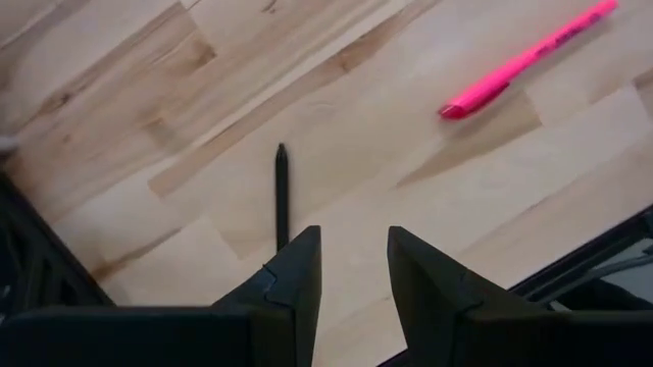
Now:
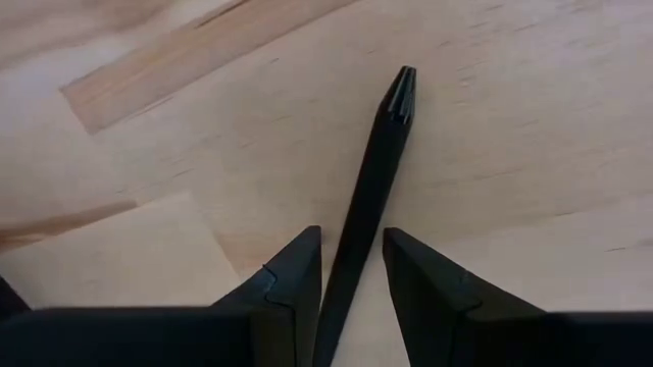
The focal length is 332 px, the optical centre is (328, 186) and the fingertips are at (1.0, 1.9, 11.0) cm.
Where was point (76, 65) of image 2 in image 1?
[155, 171]
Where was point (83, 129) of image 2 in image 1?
[157, 197]
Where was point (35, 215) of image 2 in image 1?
[129, 248]
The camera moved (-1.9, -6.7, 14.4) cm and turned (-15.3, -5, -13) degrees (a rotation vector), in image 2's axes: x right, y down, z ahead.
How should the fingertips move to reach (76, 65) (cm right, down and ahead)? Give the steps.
Match in image 1: (155, 171)
Lens distortion: small
Corrected for the turn = (155, 171) rotated by (15.3, 5, 13) degrees = (199, 45)
Parallax in x = 199 − 76 = 123 px
Pixels from centre = 199 − 328 = -129 px
Depth = (focal length × move right − pixels from centre × move ahead) ÷ parallax = (332 × (-1.9) − (-129) × 14.4) ÷ 123 = (-630.8 − (-1857.6)) ÷ 123 = 1226.8 ÷ 123 = 10.0 cm
Right of the camera = (x − centre x) × depth ÷ focal length = (76 − 328) × 10.0 ÷ 332 = -7.6 cm
Down from the camera = (y − centre y) × depth ÷ focal length = (65 − 186) × 10.0 ÷ 332 = -3.6 cm
From the fingertips = (right, down, depth) − fingertips = (-7.6, -3.6, 10.0) − (1.0, 1.9, 11.0) = (-8.6, -5.5, -1.0) cm
Between the fingers? no
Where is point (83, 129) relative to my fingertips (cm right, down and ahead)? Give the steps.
Match in image 1: (157, 197)
Lens distortion: small
Corrected for the turn = (157, 197) rotated by (15.3, 5, 13) degrees = (198, 73)
Parallax in x = 198 − 83 = 115 px
Pixels from centre = 198 − 328 = -130 px
Depth = (focal length × move right − pixels from centre × move ahead) ÷ parallax = (332 × (-1.9) − (-130) × 14.4) ÷ 115 = (-630.8 − (-1872)) ÷ 115 = 1241.2 ÷ 115 = 10.8 cm
Right of the camera = (x − centre x) × depth ÷ focal length = (83 − 328) × 10.8 ÷ 332 = -8.0 cm
Down from the camera = (y − centre y) × depth ÷ focal length = (129 − 186) × 10.8 ÷ 332 = -1.9 cm
From the fingertips = (right, down, depth) − fingertips = (-8.0, -1.9, 10.8) − (1.0, 1.9, 11.0) = (-9.0, -3.8, -0.2) cm
Between the fingers? no
